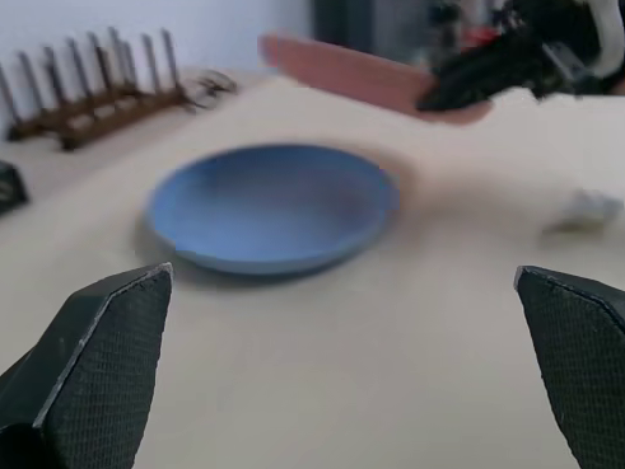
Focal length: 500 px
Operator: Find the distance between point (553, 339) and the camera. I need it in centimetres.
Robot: around 9.0 cm
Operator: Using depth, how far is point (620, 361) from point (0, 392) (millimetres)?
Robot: around 82 mm
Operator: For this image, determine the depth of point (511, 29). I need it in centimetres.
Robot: around 33.7 cm
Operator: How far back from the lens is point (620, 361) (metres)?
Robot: around 0.071 m
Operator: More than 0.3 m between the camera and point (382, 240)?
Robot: yes
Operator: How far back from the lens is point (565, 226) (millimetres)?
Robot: around 366 mm
